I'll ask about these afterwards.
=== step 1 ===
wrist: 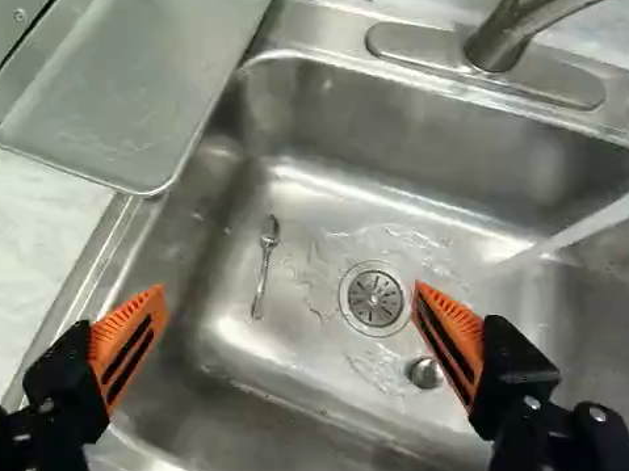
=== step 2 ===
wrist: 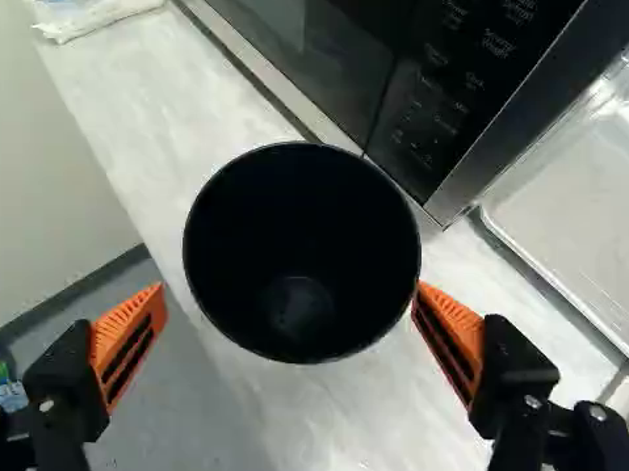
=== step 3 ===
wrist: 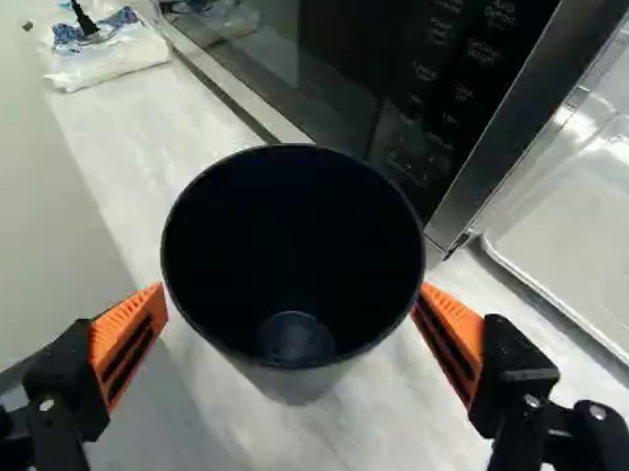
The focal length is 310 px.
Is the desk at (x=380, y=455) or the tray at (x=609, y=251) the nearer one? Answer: The desk.
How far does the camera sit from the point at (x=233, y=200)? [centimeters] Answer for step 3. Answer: 14.1 centimetres.
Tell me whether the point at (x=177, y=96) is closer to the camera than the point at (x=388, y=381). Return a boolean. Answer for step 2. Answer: False
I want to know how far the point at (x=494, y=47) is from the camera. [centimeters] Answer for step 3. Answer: 13.8 centimetres.
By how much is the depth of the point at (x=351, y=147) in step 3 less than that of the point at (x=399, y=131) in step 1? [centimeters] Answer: 16.4 centimetres.
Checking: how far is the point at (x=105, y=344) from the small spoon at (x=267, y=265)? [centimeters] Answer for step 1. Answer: 37.4 centimetres.
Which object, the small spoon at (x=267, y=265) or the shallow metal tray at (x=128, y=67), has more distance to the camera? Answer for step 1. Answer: The small spoon.
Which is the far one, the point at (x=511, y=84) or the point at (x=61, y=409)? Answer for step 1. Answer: The point at (x=511, y=84).
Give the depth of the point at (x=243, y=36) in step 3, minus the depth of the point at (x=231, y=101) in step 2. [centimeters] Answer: -7.9 centimetres.
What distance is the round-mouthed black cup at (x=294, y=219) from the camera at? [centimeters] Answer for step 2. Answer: 19.3 centimetres.
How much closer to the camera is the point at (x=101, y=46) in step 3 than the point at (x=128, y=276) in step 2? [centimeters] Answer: 69.2 centimetres.
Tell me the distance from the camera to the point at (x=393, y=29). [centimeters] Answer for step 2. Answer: 17.4 centimetres.
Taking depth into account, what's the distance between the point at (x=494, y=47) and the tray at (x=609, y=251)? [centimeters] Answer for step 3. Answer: 28.6 centimetres.
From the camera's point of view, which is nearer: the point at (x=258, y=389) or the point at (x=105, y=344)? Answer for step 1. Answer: The point at (x=105, y=344).
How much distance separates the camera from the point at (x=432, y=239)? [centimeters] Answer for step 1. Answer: 52.1 centimetres.
